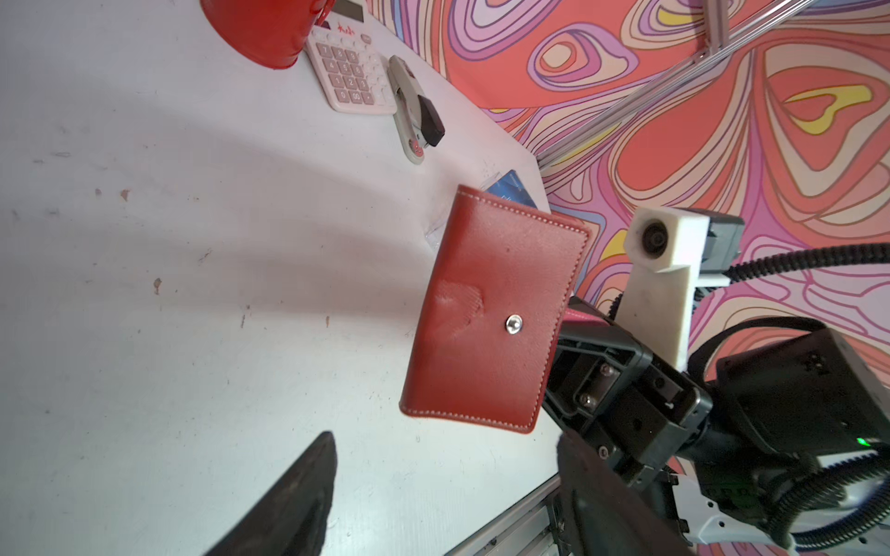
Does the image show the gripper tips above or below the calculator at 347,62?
below
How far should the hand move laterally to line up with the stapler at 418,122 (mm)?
left: 35
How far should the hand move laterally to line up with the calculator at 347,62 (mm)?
left: 123
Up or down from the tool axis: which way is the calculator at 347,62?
up
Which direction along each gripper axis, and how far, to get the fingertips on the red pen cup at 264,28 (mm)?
left: 171, up: 151, forward: 305
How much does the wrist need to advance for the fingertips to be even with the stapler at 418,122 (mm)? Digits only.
427
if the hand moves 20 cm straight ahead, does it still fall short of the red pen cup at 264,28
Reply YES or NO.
YES
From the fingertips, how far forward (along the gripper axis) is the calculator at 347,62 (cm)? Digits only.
41.1
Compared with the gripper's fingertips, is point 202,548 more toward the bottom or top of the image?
bottom
